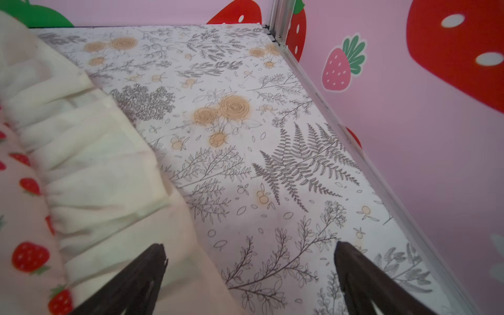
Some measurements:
Seen from the wrist camera, the grey fern-and-flower sheet at (272,136) is offset from the fingertips by 1.1 inches right.
In the gripper's frame, the grey fern-and-flower sheet at (272,136) sits relative to its pointing line, up or down, at 0.3 inches up.
To grasp the metal rail at (354,158), the jaws have to slide right.
The forward distance from the fingertips along the approach axis to the metal rail at (354,158) is 5.5 inches.
Projected onto the approach axis, the distance from the fingertips to the grey fern-and-flower sheet at (272,136) comes to 5.8 inches.
